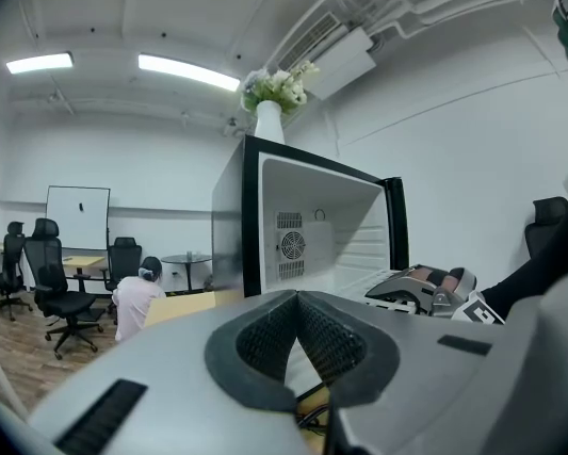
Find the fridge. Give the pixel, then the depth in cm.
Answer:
(313, 228), 52.3 cm

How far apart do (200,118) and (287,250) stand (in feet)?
10.131

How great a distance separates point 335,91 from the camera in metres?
1.600

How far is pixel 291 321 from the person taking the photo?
0.333 feet

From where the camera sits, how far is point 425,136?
105.4cm

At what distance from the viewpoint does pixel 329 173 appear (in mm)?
281

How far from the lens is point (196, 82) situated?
1718 millimetres

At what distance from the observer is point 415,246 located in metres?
1.234

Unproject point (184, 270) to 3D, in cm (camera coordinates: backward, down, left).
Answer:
(-253.5, 75.2, 169.7)

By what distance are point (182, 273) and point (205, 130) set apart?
2.617 m

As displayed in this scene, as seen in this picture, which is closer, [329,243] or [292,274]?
[292,274]

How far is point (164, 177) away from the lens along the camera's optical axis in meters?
2.279

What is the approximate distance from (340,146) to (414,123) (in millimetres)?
939

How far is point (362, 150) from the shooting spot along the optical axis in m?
1.625

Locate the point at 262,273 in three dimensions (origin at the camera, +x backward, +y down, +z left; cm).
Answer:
(-20.3, 5.9, 2.7)

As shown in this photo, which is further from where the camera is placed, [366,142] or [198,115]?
[198,115]

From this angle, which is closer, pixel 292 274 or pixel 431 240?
pixel 292 274

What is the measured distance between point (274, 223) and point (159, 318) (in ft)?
2.102
